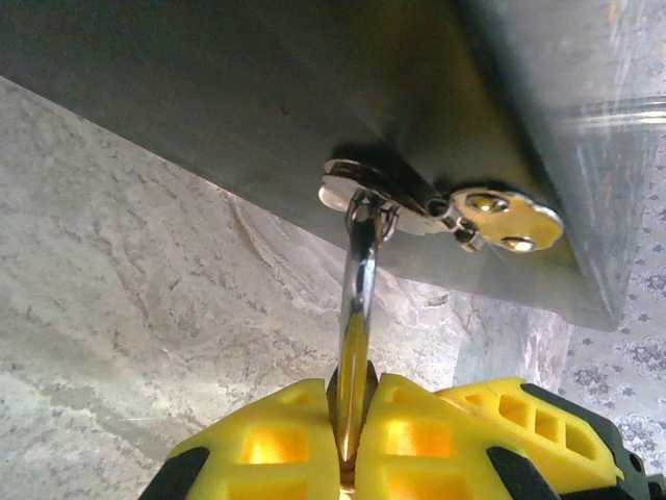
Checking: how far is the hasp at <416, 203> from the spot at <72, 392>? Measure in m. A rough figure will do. The Euclidean distance from the hasp at <416, 203> to the spot at <72, 392> measures 0.08 m.
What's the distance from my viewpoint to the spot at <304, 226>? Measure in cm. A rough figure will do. The estimated depth of the spot at <304, 226> from the camera is 13 cm.
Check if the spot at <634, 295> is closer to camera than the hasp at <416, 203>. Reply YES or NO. NO
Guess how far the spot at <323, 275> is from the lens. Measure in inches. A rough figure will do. The range from the camera to the spot at <323, 275> is 6 in.
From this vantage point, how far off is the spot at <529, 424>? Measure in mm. From the viewpoint of this photo, the spot at <529, 424> is 139 mm away.
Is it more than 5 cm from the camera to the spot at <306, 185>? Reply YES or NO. YES
